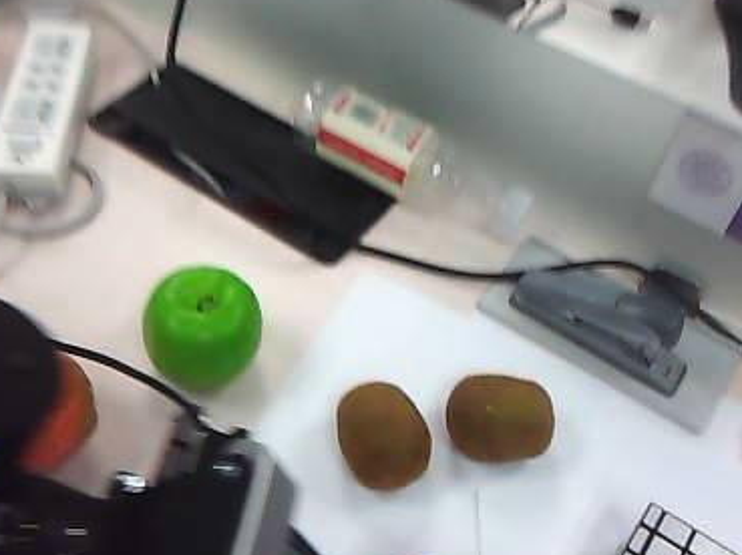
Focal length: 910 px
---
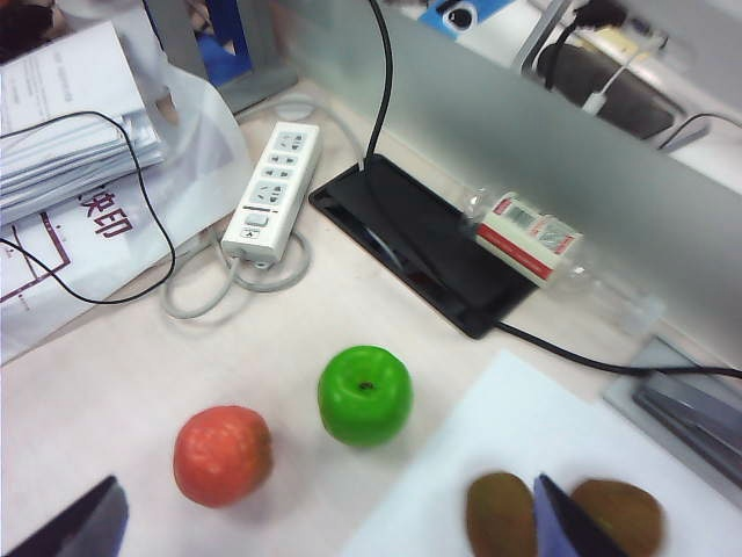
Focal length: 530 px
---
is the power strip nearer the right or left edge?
left

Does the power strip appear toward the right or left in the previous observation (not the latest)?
left

